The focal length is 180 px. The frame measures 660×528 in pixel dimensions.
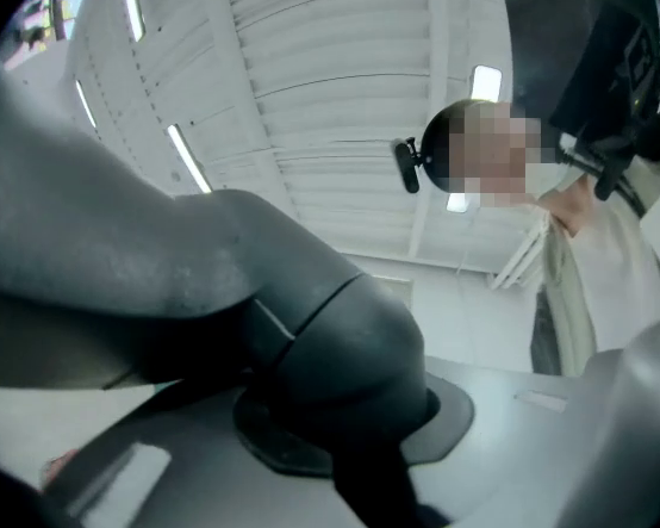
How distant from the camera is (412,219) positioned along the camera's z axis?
1.942 m

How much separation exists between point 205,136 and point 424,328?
11.895ft

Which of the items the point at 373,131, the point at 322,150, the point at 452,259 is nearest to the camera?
the point at 373,131

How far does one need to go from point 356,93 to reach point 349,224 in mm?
1507

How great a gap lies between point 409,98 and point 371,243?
1.798 metres

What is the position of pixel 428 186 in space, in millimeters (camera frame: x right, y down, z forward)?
(876, -698, 1395)

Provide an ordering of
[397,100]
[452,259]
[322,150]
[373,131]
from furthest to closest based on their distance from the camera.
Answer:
[452,259]
[322,150]
[373,131]
[397,100]

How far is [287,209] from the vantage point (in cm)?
231.2

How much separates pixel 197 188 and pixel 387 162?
310.8cm

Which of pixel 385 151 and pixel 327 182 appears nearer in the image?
pixel 385 151

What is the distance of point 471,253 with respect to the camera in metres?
1.923

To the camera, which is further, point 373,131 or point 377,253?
point 377,253

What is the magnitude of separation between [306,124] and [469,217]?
1941mm

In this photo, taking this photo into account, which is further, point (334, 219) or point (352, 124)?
point (334, 219)

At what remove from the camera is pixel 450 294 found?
199.7cm

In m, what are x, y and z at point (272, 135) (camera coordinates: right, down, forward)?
(-0.633, -1.353, 1.623)

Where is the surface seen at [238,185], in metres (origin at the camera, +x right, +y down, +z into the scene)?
(-1.326, -1.119, 2.338)

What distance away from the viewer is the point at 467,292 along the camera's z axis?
1.922m

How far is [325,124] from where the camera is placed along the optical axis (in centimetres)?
140.1

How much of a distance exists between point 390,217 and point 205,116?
2.572 meters

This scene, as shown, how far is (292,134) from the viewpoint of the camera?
5.126 ft

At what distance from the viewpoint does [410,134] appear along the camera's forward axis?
1.233m

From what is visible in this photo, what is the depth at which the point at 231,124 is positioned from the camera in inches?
62.30
